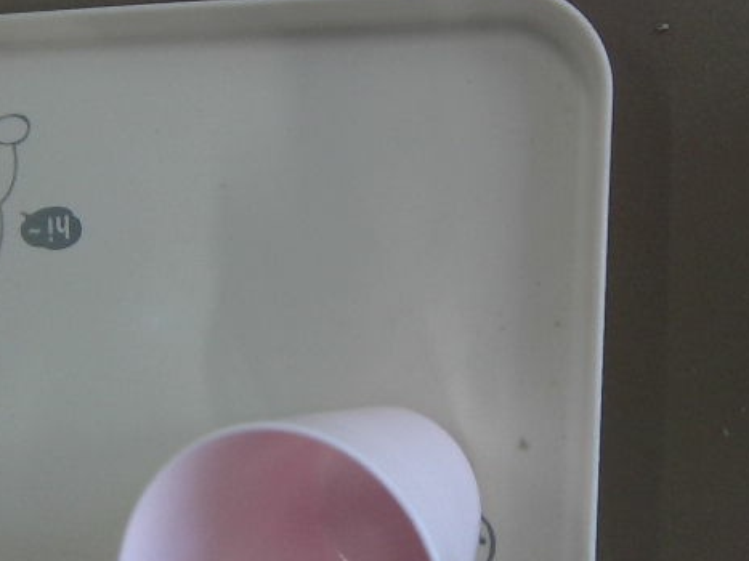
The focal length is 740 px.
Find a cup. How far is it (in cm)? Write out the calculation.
Position in the image: (308, 507)
Edge pixels: (137, 503), (478, 503)
Size in pixels = 478 - 137 = 341 px
Real size ≈ 9.5 cm
Distance from the camera = focal length × real size / size in pixels = 740 × 9.5 / 341 = 20.6 cm
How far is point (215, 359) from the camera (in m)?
0.26
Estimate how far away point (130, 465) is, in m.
0.26
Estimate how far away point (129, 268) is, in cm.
26.9
